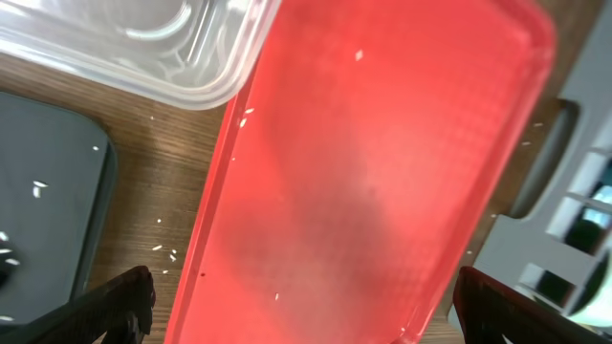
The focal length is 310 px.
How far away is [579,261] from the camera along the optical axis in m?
0.32

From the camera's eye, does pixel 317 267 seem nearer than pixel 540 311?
No

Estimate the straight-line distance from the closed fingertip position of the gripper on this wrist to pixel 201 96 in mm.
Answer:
151

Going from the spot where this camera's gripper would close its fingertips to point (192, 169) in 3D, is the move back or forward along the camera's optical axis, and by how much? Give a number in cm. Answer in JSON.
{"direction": "forward", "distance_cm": 12.3}

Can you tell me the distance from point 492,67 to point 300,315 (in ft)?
1.01

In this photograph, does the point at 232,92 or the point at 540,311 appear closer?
the point at 540,311

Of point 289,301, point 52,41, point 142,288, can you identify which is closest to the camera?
point 142,288

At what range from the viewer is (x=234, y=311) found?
269 mm

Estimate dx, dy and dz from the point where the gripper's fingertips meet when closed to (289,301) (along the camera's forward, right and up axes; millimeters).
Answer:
(196, -15, -88)

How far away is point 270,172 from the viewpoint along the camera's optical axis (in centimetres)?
24.0

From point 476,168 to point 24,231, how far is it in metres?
0.39

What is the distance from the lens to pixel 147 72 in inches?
7.27

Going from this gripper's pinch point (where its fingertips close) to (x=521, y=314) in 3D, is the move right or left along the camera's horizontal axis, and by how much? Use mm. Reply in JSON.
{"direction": "right", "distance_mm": 48}

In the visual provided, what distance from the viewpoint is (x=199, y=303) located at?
0.829 ft

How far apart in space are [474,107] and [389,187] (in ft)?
0.39

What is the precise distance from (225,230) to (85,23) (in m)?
0.16

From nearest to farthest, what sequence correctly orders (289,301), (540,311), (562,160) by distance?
(540,311), (289,301), (562,160)

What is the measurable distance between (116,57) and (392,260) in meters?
0.30

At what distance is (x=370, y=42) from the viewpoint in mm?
238

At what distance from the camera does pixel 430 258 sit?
35.8cm

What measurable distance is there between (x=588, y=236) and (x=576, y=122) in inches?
4.94

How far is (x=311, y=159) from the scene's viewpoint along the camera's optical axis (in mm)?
251

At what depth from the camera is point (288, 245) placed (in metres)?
0.27

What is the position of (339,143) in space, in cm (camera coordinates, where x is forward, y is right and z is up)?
(25.7, 2.8, 2.4)

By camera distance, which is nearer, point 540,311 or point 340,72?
point 540,311

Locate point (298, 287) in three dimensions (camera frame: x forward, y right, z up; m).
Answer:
(0.291, -0.007, -0.107)

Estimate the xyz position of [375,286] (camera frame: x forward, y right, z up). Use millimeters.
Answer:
(334, 74, -123)
